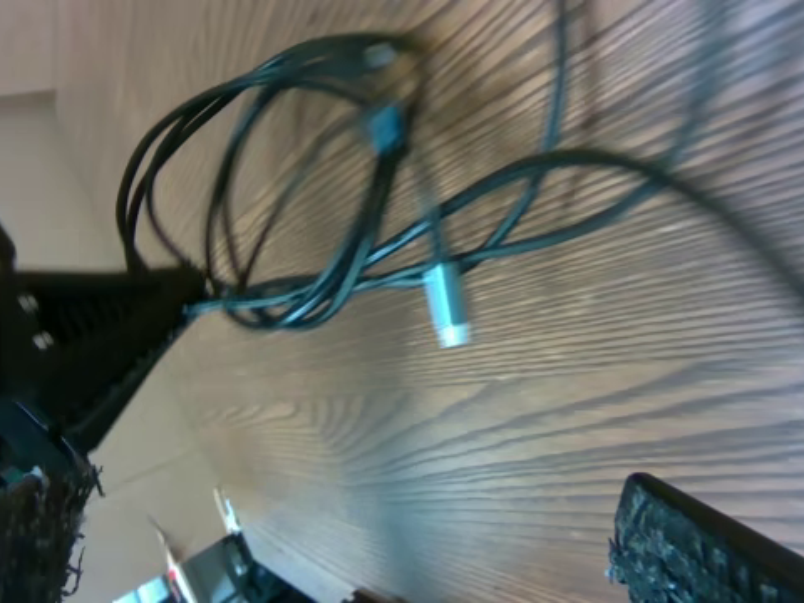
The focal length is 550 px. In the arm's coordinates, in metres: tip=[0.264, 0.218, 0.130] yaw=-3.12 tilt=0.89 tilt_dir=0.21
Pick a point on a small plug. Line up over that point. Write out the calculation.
Small plug: at (444, 290)
Spot straight below the gripper: (702, 257)
Offset right in the picture ~ -0.098 m
Offset up in the picture ~ -0.059 m
Picture right, in the arm's axes = (cos(yaw), sin(yaw)) = (cos(-3.12), sin(-3.12)) = (-1.000, -0.022)
Picture up, in the arm's axes = (-sin(yaw), cos(yaw)) = (0.022, -1.000)
Move = offset right * picture right + offset up * picture up = -0.098 * (-1.000, -0.022) + (-0.059) * (0.022, -1.000) = (0.097, 0.061) m
Target = tip + move = (0.264, 0.218) + (0.097, 0.061) = (0.361, 0.279) m
Distance to move = sqrt(0.097**2 + 0.061**2) = 0.115 m
Already lined up (within 0.02 m)? 0.115 >= 0.02, so no
